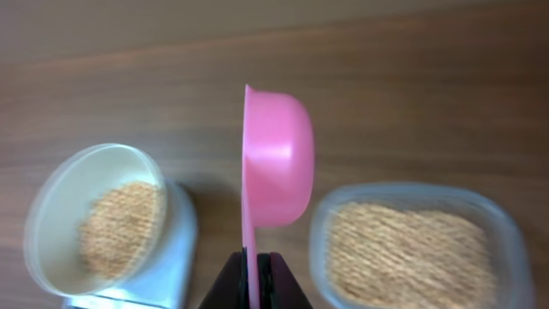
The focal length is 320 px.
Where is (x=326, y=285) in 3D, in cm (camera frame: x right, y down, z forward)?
(4.5, 11.4, 28.0)

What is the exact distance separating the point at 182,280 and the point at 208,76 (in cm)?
31.2

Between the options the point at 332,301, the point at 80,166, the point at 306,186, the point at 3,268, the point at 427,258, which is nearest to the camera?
the point at 306,186

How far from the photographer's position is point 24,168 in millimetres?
532

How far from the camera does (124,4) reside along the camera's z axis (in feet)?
1.62

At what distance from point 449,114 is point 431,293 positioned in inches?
8.46

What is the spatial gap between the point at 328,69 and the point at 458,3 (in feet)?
0.65

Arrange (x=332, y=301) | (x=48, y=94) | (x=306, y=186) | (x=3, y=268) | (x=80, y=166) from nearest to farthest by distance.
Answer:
(x=306, y=186)
(x=332, y=301)
(x=80, y=166)
(x=3, y=268)
(x=48, y=94)

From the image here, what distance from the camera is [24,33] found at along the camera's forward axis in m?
0.58

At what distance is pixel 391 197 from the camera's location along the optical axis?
30.4 cm

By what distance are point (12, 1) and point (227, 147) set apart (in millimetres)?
454

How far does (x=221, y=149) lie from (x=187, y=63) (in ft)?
0.62

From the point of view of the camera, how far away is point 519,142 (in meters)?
0.36

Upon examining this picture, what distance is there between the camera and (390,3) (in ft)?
1.51

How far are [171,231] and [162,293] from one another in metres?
0.07

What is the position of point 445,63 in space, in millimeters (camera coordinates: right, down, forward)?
(222, -119, 423)

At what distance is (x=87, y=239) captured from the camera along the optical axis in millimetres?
381

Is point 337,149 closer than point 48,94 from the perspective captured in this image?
Yes

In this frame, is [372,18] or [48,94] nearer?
[372,18]

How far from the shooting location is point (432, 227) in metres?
0.31

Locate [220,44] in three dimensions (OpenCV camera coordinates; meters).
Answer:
(-0.093, -0.188, 0.538)

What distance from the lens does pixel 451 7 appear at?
1.495ft

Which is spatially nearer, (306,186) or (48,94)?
(306,186)
